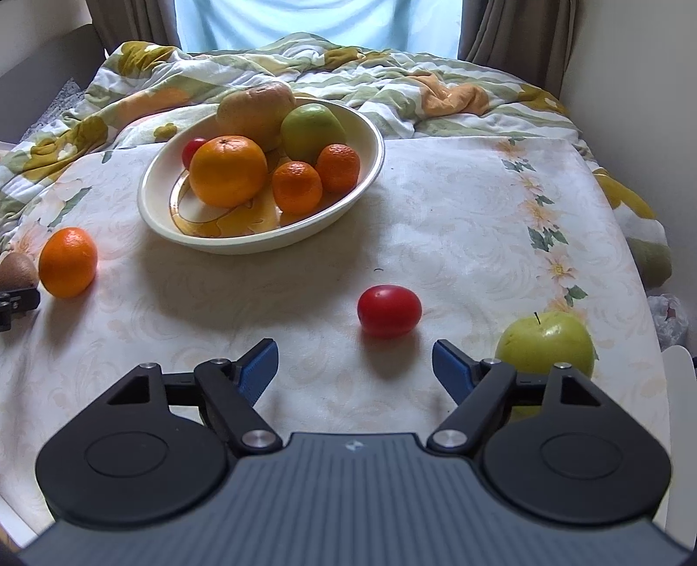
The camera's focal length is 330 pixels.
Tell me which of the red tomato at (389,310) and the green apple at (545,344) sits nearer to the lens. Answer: green apple
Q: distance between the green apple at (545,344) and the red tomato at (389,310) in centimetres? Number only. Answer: 7.8
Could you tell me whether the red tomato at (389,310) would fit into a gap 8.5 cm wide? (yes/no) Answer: yes
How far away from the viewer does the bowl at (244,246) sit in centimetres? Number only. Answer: 17.4
